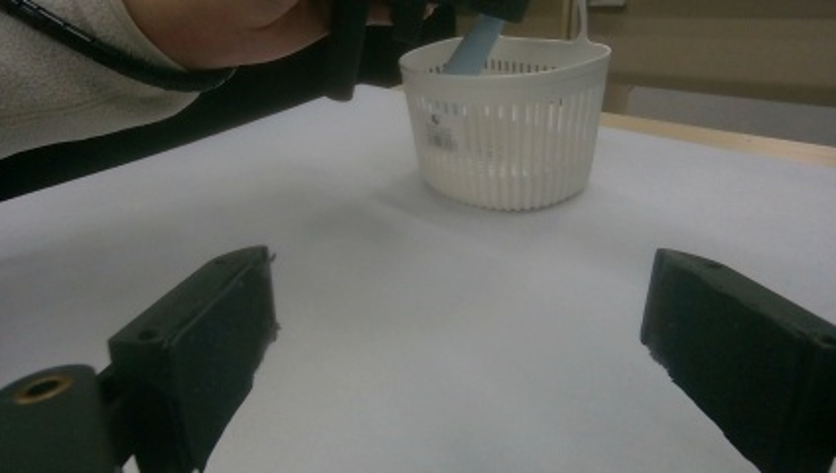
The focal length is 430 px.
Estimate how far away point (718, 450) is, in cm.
16.6
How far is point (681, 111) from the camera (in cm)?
139.7
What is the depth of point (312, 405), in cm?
20.2
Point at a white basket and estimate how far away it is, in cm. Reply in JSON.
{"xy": [507, 127], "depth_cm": 28.6}
